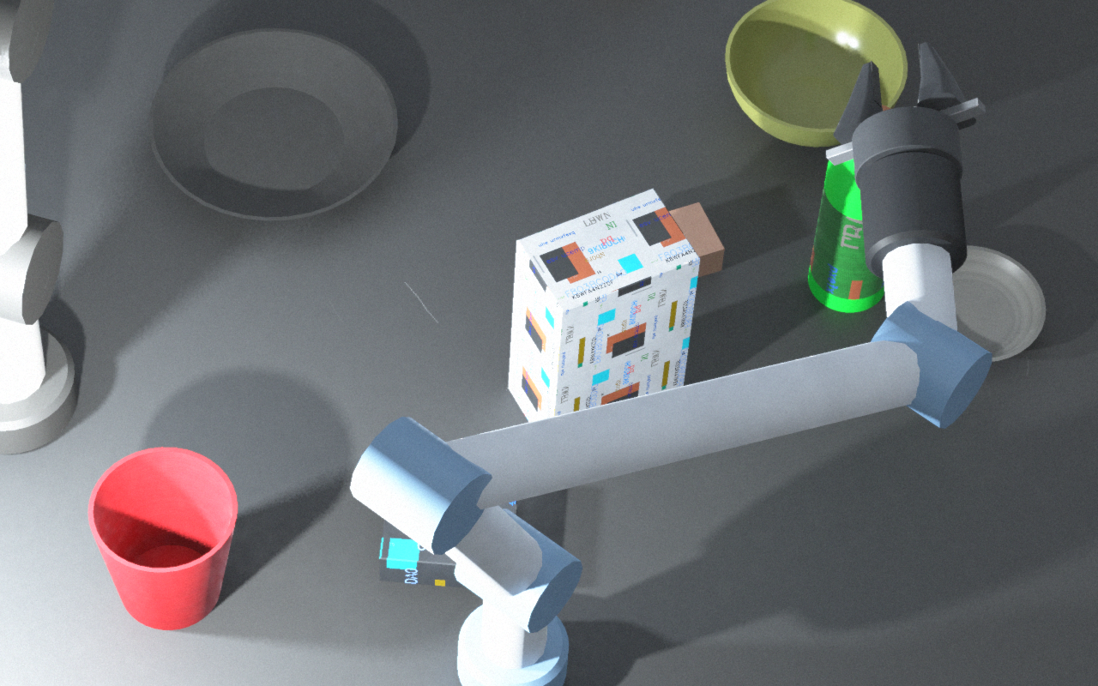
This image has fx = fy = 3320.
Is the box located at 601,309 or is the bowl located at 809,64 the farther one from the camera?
the bowl
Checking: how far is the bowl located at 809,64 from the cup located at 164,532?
about 0.60 m
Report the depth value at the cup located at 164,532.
about 2.11 m
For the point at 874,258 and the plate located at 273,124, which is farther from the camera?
the plate located at 273,124
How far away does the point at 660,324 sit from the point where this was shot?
about 2.11 m
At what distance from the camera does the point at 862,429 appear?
about 2.20 m
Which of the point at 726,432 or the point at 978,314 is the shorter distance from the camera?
the point at 726,432
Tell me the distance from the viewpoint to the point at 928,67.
about 2.00 m
